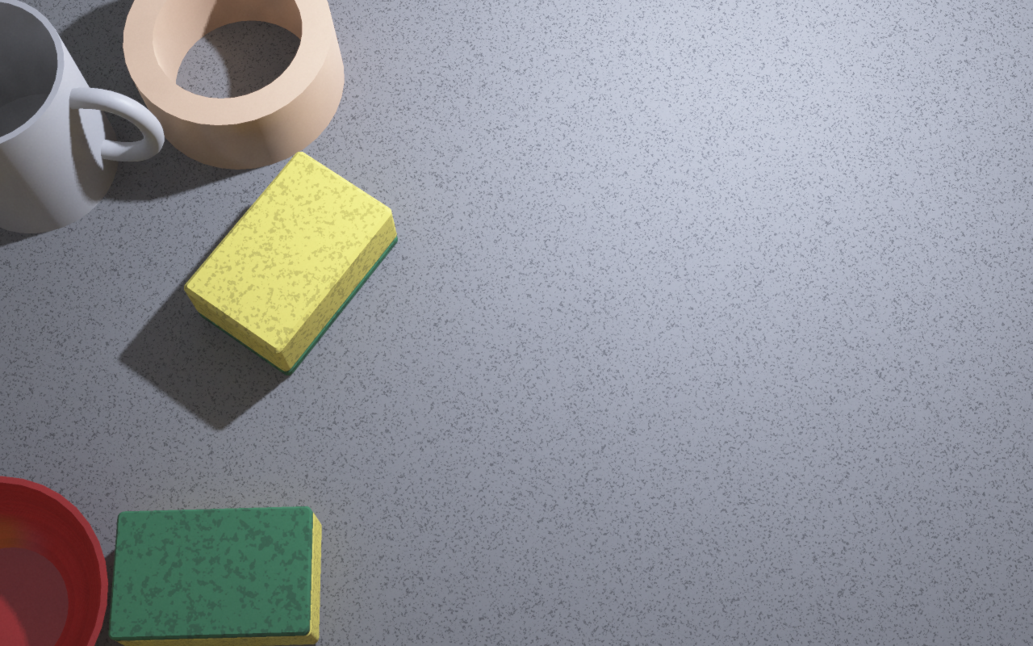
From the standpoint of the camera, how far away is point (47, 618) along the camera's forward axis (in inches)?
25.90

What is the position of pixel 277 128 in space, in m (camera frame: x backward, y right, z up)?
(-0.715, -0.121, 0.098)

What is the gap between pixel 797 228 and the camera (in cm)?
72.6

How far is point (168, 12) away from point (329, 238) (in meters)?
0.15

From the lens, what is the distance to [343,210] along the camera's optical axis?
694mm

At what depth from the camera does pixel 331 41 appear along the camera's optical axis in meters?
0.72

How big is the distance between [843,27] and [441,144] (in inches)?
8.97

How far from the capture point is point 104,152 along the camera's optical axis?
2.359ft

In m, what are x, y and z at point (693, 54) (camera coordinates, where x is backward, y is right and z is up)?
(-0.763, 0.095, 0.145)

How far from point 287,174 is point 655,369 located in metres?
0.21

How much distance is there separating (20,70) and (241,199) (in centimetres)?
13.2

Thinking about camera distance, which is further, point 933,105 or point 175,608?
point 933,105

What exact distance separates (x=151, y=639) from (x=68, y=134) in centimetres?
24.2

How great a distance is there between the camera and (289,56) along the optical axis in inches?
30.19

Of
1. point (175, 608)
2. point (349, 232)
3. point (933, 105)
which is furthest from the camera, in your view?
point (933, 105)

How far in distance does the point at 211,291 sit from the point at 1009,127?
42.0cm

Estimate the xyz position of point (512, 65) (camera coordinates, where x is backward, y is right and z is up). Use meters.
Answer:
(-0.763, -0.002, 0.138)

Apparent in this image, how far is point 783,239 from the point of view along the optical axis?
0.72 m

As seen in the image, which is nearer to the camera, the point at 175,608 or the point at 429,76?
the point at 175,608

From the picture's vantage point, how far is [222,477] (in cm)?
68.5

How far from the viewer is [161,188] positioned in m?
0.74

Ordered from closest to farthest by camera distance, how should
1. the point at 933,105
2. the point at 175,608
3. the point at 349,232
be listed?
the point at 175,608, the point at 349,232, the point at 933,105
